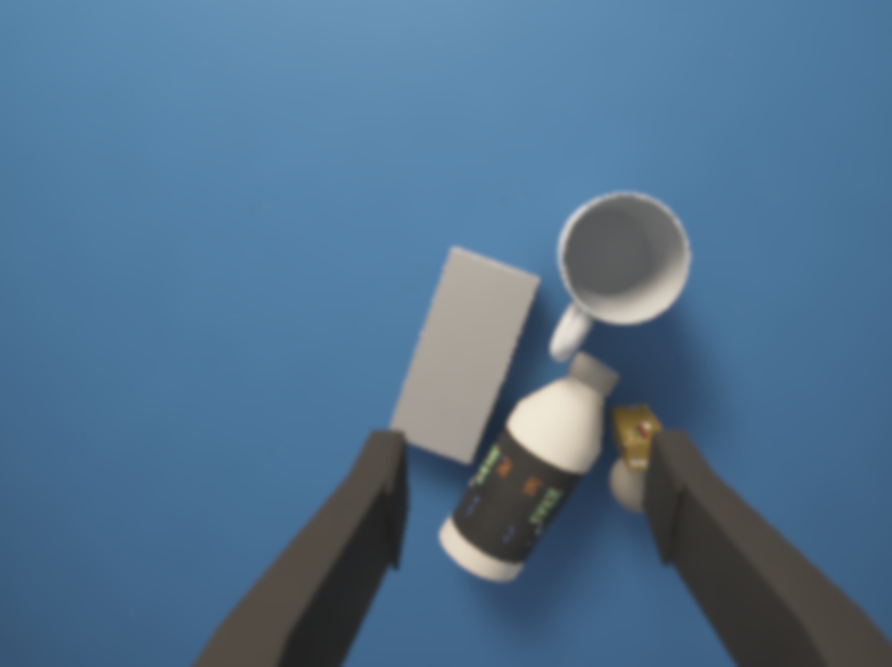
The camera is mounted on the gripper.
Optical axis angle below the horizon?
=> 78 degrees
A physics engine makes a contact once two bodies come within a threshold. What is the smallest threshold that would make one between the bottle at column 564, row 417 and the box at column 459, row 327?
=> 0.6 centimeters
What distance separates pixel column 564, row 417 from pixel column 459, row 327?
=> 8.5 centimeters
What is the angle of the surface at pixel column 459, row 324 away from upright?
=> 90 degrees
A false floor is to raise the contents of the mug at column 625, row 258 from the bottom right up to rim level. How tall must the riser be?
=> 7.2 centimeters
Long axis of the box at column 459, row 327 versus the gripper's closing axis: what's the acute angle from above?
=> 71 degrees
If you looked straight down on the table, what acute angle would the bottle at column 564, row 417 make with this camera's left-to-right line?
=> 61 degrees
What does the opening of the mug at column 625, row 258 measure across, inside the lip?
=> 6.8 centimeters
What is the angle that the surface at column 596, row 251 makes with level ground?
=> 0 degrees
